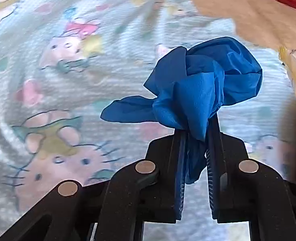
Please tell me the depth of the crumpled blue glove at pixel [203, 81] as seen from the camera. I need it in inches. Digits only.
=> 3.8
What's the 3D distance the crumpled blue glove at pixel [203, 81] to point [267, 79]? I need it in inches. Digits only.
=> 11.8
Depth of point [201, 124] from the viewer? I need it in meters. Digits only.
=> 0.096
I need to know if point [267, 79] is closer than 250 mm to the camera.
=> nope
